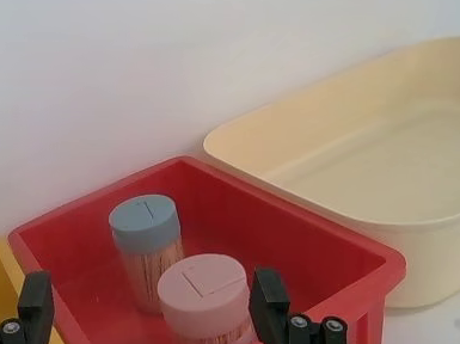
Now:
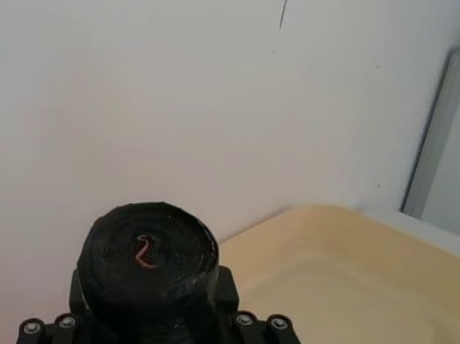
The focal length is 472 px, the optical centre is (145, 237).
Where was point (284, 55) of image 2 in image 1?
out of view
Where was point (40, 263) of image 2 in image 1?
[108, 89]
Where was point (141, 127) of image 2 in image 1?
out of view
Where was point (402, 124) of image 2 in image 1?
out of view
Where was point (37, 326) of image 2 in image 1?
on the gripper
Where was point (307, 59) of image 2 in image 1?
out of view
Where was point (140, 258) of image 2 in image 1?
moved
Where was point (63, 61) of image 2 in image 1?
out of view
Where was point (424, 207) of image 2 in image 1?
out of view
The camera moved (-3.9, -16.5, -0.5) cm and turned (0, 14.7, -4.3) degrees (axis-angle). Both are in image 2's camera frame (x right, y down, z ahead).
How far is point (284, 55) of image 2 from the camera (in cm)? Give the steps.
In image 1: out of view, so can't triangulate
Estimated depth ~ 51.3 cm
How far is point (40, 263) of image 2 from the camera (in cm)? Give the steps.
In image 1: (108, 89)
Lens distortion: small
With the camera's turn undone = (108, 89) rotated by (0, -14.7, 4.3) degrees = (-7, 74)
Disparity in y = 74 - 263 = -189 px
Pixels from centre = 74 - 237 = -163 px
Depth = (focal length * move down - pixels from centre * move ahead) / disparity = (472 * (-16.5) - (-163) * (-0.5)) / (-189) = (-7788 - 81.5) / (-189) = -7869.5 / (-189) = 41.6 cm
